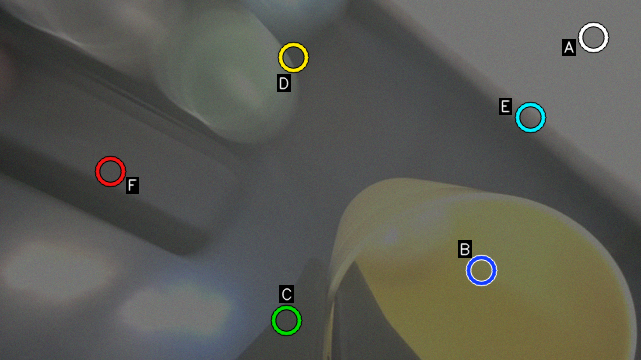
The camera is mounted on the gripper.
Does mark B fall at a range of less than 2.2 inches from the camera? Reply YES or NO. NO
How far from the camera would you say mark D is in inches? Roughly 10.8 inches.
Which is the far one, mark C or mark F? Mark F.
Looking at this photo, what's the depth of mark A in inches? Roughly 9.6 inches.
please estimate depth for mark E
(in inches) Around 13.5 inches.
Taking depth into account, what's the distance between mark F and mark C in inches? I'd say 8.9 inches.
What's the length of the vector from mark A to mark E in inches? Around 4.3 inches, point to point.
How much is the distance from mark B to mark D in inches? ~8.6 inches
